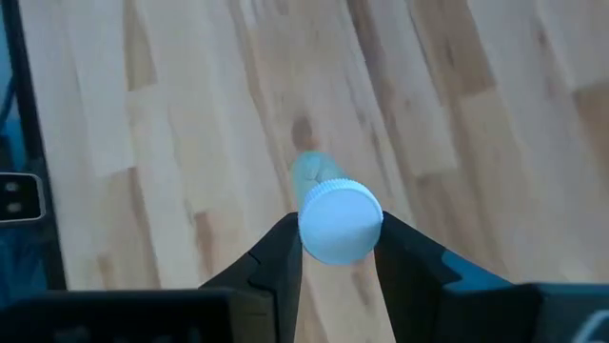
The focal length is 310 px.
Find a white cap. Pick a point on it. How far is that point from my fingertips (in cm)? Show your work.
Where the fingertips would meet: pixel (340, 224), depth ≈ 10.9 cm
White cap: pixel (341, 211), depth ≈ 8.9 cm
Ahead = object depth - fingertip depth = 8.9 - 10.9 = -2.0 cm
Right of the fingertips ≈ -0.2 cm
Down from the fingertips ≈ -0.7 cm
Distance = sqrt(ahead^2 + right^2 + down^2) = sqrt((-2.0)^2 + (-0.2)^2 + (-0.7)^2) = 2.1 cm
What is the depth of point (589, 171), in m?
0.211
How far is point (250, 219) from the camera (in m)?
0.251
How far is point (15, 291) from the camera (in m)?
0.283
